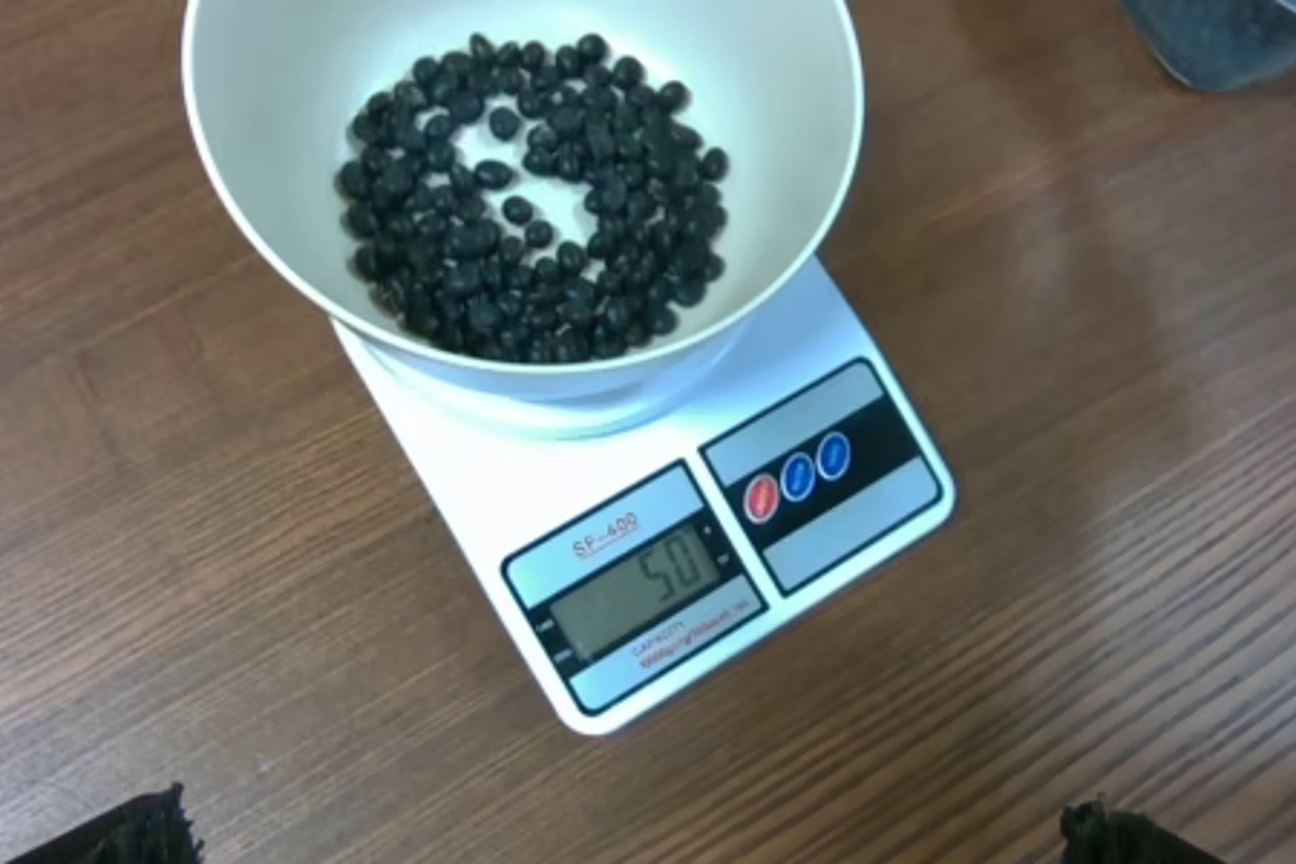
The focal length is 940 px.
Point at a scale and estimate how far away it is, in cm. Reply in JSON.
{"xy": [669, 514], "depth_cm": 29.5}
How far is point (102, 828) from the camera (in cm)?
8.2
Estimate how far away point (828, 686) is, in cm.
31.2
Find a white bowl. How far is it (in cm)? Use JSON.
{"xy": [286, 59], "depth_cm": 25.5}
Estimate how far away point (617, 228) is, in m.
0.286
